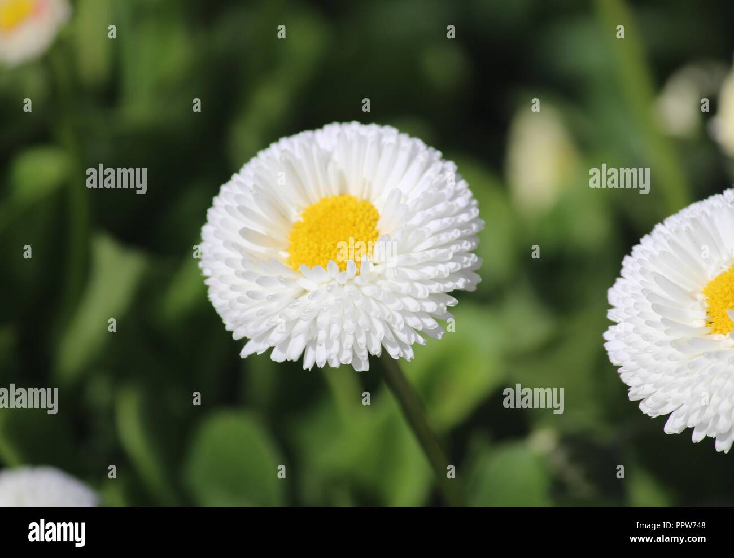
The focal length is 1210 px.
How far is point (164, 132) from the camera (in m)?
0.242
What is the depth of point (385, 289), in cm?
14.2
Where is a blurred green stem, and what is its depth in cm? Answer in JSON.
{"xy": [73, 188], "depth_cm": 21.8}
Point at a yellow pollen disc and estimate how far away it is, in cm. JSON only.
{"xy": [333, 232], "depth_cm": 15.0}
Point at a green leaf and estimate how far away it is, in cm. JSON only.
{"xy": [100, 306], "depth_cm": 20.6}
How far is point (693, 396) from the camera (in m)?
0.136
